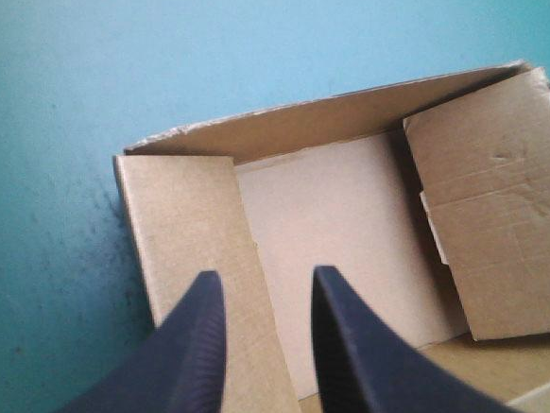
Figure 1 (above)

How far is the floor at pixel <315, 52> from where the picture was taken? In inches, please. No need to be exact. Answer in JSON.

{"estimate_in": 16}

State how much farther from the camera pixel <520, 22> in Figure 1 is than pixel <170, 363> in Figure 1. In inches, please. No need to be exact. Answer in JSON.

{"estimate_in": 16}

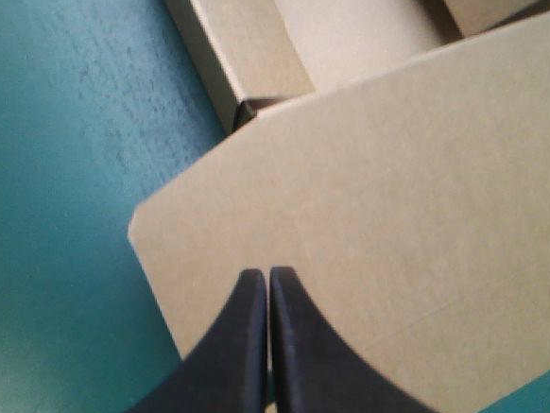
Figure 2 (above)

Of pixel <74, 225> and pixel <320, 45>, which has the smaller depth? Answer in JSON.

{"estimate": "pixel <74, 225>"}

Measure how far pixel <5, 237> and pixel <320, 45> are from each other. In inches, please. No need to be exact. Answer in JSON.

{"estimate_in": 12}

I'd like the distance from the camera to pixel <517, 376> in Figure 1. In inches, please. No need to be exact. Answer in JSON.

{"estimate_in": 12}

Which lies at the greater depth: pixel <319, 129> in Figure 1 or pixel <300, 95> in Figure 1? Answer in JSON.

{"estimate": "pixel <300, 95> in Figure 1"}

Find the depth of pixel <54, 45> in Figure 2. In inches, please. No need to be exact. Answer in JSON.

{"estimate_in": 14}

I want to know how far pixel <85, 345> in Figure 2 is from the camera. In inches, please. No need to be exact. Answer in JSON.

{"estimate_in": 13}

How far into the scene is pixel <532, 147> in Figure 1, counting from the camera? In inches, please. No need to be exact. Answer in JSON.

{"estimate_in": 12}

